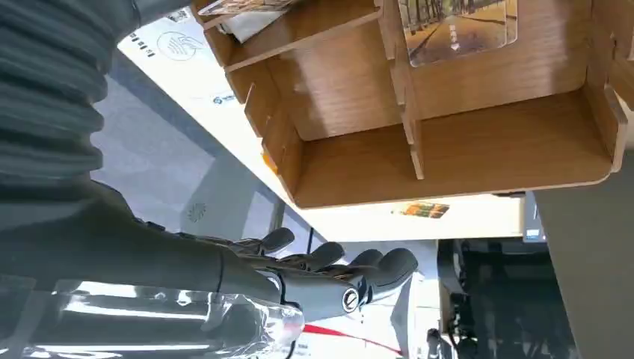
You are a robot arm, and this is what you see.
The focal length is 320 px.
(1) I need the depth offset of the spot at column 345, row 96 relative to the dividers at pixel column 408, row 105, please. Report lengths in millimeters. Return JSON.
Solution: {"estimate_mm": 41}
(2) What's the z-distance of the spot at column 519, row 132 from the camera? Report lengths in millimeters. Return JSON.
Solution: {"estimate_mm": 192}
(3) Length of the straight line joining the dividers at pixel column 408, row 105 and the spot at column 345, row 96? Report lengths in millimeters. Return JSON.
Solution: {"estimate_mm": 55}
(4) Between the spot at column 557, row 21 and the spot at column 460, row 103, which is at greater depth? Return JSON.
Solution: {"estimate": "spot at column 460, row 103"}
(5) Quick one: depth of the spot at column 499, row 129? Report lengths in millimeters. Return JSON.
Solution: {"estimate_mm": 198}
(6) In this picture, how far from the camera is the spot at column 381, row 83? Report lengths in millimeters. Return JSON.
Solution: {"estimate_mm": 214}
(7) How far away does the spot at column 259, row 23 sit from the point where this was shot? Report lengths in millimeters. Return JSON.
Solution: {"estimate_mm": 189}
